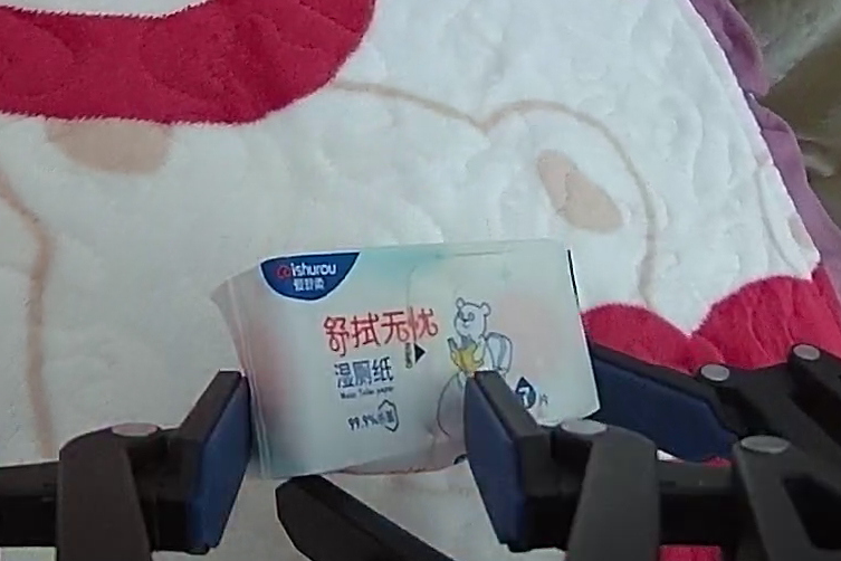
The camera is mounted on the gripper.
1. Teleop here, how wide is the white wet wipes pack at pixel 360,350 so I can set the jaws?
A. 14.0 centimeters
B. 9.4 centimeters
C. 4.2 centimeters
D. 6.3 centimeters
C. 4.2 centimeters
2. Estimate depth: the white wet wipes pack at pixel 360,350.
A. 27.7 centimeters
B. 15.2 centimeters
B. 15.2 centimeters
